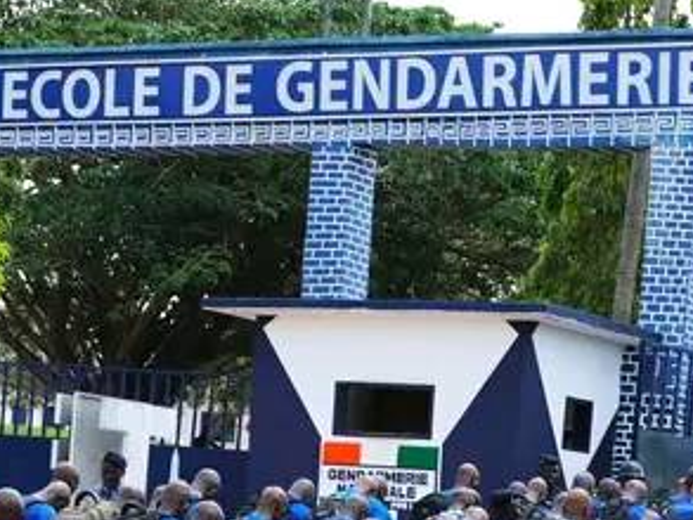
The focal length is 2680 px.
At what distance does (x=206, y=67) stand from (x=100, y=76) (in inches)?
47.8

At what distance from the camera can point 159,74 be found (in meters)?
27.1

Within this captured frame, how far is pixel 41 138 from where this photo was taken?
91.3 ft

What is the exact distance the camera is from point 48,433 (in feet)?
86.7

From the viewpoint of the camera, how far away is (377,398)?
24227 mm

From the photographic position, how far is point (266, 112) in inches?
1044

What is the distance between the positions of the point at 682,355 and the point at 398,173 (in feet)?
61.5

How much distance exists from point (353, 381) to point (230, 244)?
1999cm

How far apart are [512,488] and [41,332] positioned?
28.8 m

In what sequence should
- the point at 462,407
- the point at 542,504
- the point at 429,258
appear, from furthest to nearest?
the point at 429,258 → the point at 462,407 → the point at 542,504

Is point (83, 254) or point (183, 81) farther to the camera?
point (83, 254)

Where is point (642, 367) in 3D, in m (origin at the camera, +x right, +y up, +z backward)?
(2.73, -0.99, -24.59)

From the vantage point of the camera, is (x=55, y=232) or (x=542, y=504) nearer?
(x=542, y=504)

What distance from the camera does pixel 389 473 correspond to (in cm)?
2387

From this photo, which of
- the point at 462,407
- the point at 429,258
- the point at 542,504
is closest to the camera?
the point at 542,504

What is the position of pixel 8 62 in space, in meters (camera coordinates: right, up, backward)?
(-3.50, 2.05, -27.89)

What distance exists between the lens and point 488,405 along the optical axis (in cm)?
2335

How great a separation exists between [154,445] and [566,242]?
11.7 metres

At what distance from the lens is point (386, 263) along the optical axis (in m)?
43.5

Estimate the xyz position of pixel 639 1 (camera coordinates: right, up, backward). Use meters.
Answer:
(3.84, 3.39, -34.93)

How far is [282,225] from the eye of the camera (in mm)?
43640

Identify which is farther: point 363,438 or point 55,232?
point 55,232

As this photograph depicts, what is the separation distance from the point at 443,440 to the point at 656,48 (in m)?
4.21
